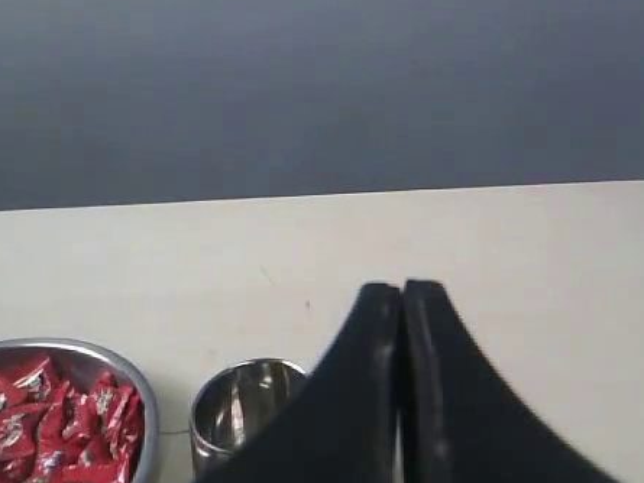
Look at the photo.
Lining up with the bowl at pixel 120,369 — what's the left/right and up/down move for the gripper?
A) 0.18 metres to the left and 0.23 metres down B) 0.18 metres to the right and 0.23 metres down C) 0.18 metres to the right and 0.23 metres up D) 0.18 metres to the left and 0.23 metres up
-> A) 0.18 metres to the left and 0.23 metres down
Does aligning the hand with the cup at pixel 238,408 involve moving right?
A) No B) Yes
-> A) No
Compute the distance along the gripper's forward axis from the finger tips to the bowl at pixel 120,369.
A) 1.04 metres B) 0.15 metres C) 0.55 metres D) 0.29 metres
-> D) 0.29 metres
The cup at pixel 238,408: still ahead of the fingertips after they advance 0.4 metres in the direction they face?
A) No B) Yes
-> A) No
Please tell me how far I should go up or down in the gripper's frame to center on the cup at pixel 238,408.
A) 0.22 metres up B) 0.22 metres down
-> B) 0.22 metres down
